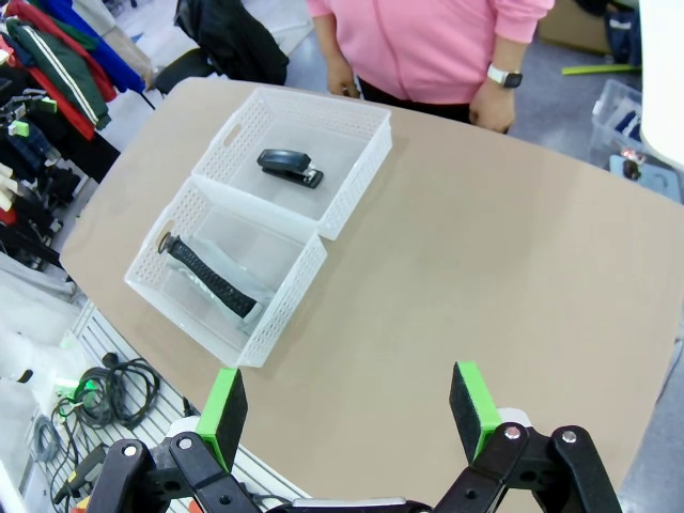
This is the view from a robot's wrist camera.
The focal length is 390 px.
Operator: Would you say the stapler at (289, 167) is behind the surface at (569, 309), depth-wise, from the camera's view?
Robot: yep
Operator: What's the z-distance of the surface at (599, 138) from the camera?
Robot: approximately 140.1 centimetres
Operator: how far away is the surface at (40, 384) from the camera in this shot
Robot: approximately 67.6 centimetres
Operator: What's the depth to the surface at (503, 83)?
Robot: approximately 60.6 centimetres
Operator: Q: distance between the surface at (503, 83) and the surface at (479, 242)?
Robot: approximately 32.7 centimetres
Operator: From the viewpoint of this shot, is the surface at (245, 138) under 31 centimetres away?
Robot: nope
